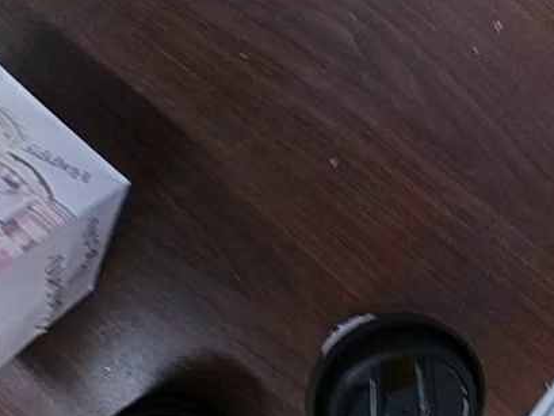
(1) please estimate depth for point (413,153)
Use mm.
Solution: About 325 mm
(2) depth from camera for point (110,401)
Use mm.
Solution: About 312 mm
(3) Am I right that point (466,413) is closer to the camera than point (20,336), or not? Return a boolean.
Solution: True
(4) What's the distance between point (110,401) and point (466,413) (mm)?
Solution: About 254 mm
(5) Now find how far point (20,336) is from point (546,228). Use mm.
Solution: About 378 mm
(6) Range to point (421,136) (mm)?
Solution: About 326 mm
